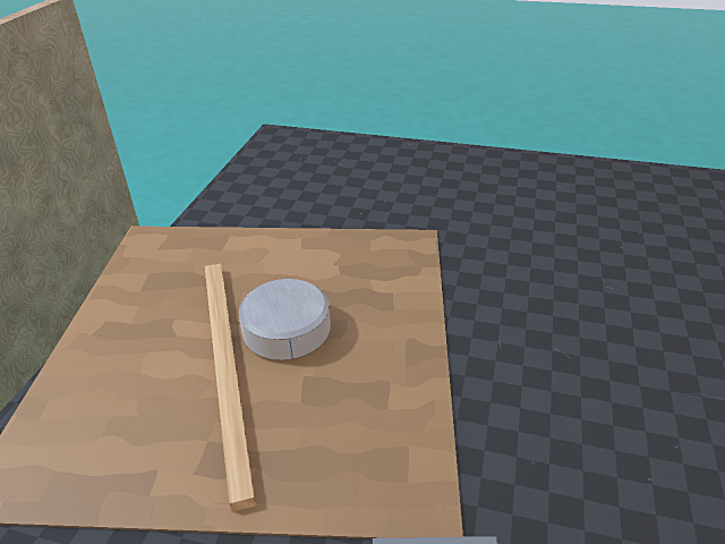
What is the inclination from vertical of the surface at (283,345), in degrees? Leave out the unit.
1
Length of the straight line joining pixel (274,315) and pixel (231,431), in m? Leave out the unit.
0.12
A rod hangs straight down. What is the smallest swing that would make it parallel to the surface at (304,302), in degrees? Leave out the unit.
90
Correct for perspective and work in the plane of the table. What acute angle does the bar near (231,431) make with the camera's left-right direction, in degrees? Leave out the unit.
75
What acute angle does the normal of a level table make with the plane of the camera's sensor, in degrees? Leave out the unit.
38
